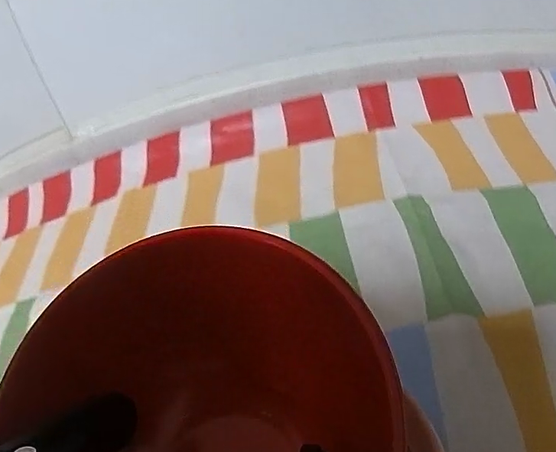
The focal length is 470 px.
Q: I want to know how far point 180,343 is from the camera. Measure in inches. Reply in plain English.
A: In this image, the depth of point 180,343 is roughly 6 in.
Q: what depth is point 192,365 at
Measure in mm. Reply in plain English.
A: The estimated depth of point 192,365 from the camera is 149 mm.
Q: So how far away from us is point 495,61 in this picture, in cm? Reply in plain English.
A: Point 495,61 appears at a camera distance of 40 cm.
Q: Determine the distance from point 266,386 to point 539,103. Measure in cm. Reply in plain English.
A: As the crow flies, point 266,386 to point 539,103 is 38 cm.
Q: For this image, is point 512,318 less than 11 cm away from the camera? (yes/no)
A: No.
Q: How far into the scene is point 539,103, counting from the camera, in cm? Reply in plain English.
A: Along the camera's viewing axis, point 539,103 is 38 cm out.
